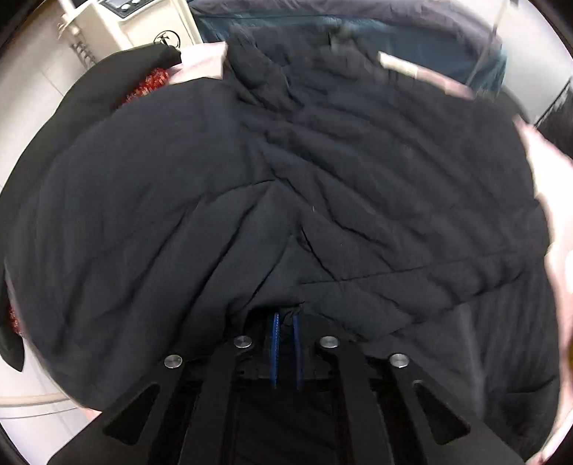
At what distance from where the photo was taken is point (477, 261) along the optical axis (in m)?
0.137

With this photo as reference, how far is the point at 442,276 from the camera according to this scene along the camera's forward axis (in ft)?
0.462

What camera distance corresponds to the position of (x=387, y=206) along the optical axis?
6.00 inches

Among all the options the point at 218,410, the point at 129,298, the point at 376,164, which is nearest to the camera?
the point at 218,410

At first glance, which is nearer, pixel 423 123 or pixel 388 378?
pixel 388 378

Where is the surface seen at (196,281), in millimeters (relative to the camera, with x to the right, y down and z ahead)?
(-52, 28, 122)

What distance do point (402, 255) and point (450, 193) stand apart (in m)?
0.074

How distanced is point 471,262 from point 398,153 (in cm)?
10.9

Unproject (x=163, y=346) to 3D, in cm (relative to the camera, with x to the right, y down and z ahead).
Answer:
(-7.1, 6.5, 10.5)

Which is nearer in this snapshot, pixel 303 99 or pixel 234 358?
pixel 234 358

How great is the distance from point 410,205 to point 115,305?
22.0 centimetres

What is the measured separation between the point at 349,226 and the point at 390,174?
0.183ft

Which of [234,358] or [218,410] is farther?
[234,358]

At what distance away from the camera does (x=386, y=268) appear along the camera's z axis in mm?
145

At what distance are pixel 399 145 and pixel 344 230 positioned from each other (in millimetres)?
91

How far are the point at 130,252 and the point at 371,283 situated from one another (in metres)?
0.166

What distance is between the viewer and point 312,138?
0.172 m

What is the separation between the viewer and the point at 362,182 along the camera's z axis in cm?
15.8

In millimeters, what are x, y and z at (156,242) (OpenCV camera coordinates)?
(-87, 6, 135)

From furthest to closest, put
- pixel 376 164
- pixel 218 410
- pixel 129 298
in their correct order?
pixel 376 164 → pixel 129 298 → pixel 218 410

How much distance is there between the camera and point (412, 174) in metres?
0.157

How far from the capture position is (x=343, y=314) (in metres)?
0.136

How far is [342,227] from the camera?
0.497 feet
